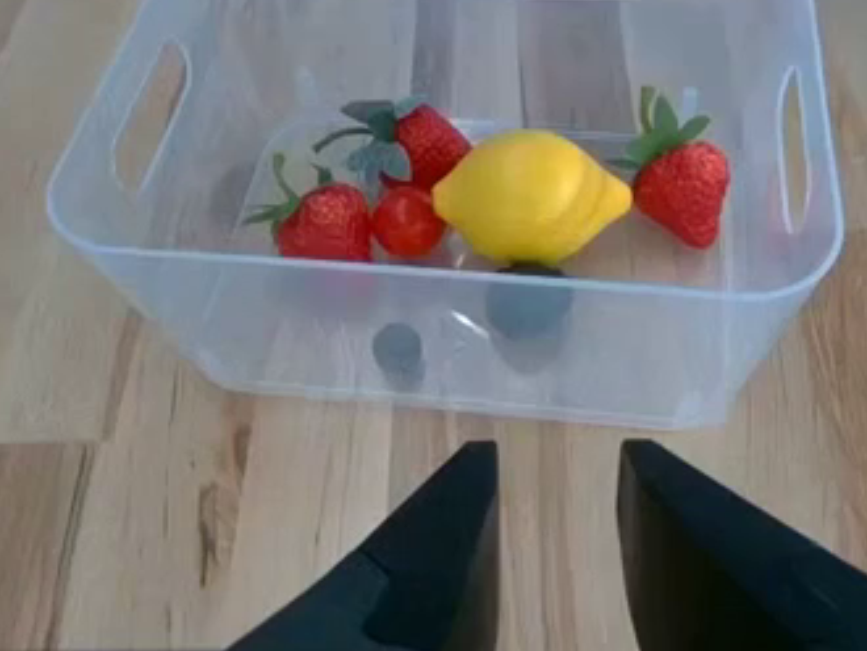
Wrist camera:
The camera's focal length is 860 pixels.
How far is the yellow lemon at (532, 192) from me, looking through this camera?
That's 26.7 cm.
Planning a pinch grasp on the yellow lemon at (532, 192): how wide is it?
Roughly 4.9 cm.
